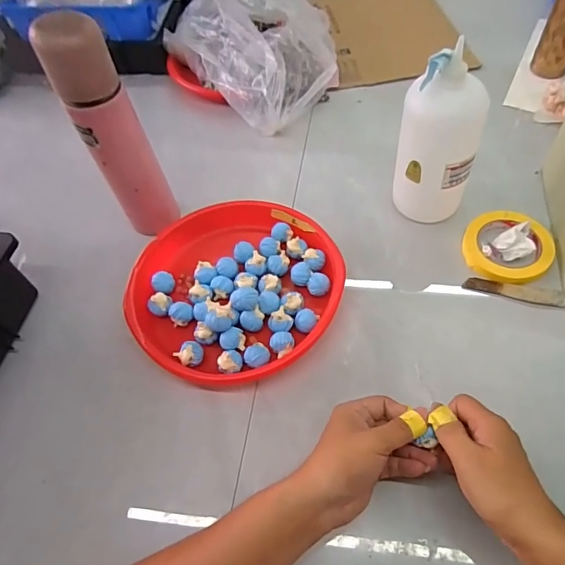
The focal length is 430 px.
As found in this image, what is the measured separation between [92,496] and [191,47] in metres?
0.653

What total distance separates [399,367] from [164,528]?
0.287 meters

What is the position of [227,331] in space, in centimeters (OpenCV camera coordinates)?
(-6.0, 5.6, 48.8)

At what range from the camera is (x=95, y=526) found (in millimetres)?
415

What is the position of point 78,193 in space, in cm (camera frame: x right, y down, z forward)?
(-35.2, -15.2, 80.9)

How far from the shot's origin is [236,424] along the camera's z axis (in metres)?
0.458

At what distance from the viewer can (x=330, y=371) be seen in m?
0.475

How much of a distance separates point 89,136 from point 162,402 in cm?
29.8

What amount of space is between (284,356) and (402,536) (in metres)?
0.210

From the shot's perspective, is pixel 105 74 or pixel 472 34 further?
pixel 472 34

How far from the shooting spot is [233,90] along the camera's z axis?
0.705 meters

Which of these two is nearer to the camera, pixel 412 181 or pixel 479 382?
pixel 479 382

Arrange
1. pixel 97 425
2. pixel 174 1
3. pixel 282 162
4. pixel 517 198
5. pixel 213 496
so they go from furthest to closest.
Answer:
pixel 174 1
pixel 282 162
pixel 517 198
pixel 97 425
pixel 213 496

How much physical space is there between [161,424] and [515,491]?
34.7 cm

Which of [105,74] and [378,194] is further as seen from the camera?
[378,194]

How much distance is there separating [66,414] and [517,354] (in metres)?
0.503

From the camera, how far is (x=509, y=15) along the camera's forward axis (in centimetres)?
89.0

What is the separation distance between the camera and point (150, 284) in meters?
0.549

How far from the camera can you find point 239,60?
705mm

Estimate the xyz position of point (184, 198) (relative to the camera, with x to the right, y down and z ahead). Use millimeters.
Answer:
(-137, -118, 651)

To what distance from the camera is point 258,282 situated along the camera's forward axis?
539 mm

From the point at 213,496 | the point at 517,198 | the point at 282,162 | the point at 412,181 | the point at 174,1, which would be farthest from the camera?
the point at 174,1

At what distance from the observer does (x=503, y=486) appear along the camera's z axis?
0.302m
